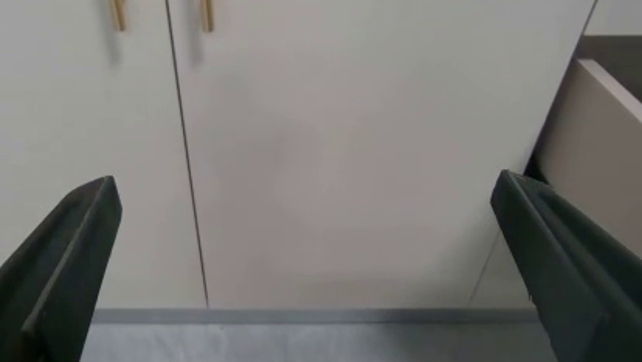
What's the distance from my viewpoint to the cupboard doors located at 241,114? 21.6 inches
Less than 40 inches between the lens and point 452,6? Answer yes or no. yes
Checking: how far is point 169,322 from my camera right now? 33.5 inches
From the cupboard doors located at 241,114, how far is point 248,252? 8.7 inches
